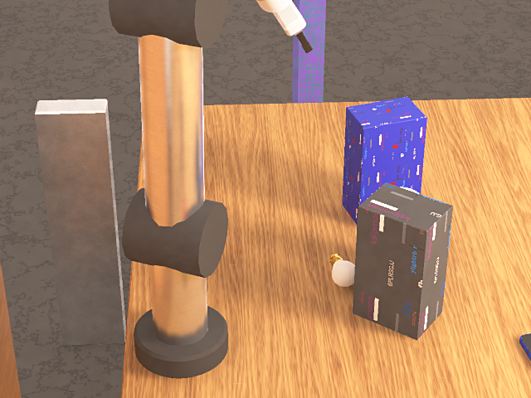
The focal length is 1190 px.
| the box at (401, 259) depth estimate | 1.5 meters. |
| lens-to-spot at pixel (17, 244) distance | 3.3 meters. |
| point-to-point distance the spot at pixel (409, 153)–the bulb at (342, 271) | 0.2 meters. |
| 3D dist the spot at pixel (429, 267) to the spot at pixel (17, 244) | 2.0 meters. |
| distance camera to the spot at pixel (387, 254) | 1.5 meters. |
